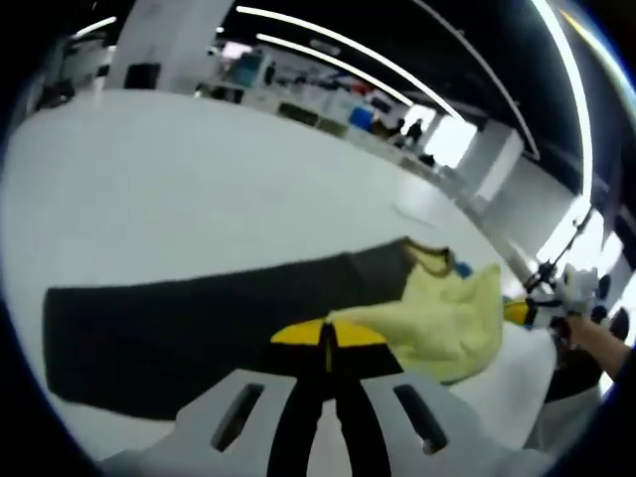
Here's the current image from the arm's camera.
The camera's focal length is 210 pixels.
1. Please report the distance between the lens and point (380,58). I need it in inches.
The camera is 140.4 in from point (380,58).
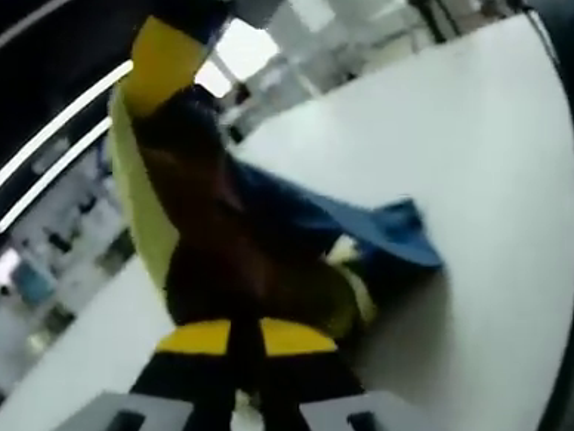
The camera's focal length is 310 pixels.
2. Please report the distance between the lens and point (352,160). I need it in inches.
The camera is 21.8 in from point (352,160).
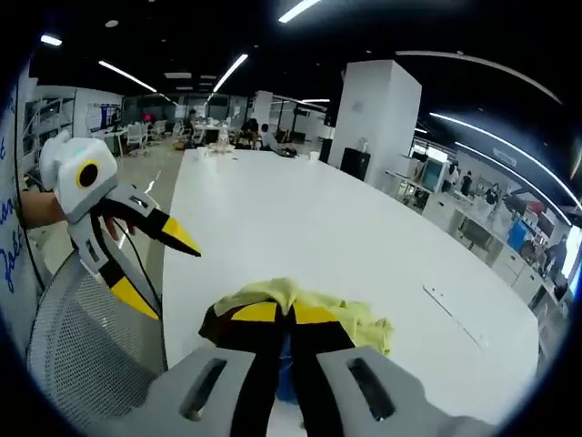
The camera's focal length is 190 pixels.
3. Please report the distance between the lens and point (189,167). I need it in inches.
The camera is 38.2 in from point (189,167).
